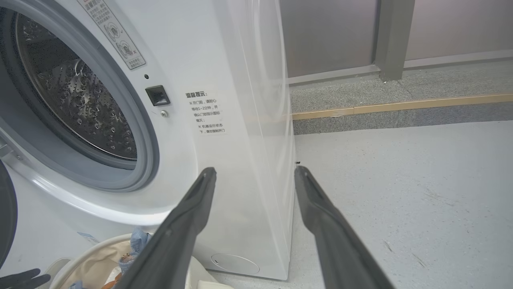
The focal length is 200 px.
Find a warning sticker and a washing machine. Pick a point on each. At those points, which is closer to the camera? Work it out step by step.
Warning sticker: at (207, 112), depth ≈ 20.6 cm
Washing machine: at (145, 99), depth ≈ 23.4 cm
Compare the depths: 20.6 < 23.4
Closer to the camera: warning sticker
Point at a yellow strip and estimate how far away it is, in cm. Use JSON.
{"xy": [426, 103], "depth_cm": 74.8}
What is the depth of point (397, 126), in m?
0.82
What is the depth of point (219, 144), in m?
0.23
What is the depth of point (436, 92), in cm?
77.4
